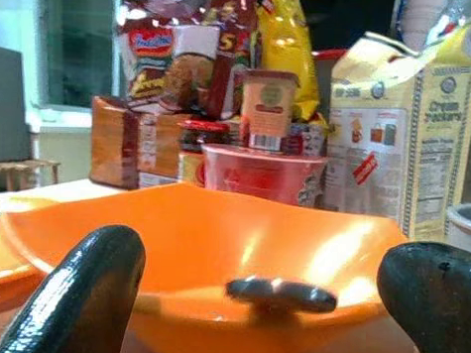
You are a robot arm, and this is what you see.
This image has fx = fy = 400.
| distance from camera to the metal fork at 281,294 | 4 inches |
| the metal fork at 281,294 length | 1 inch |
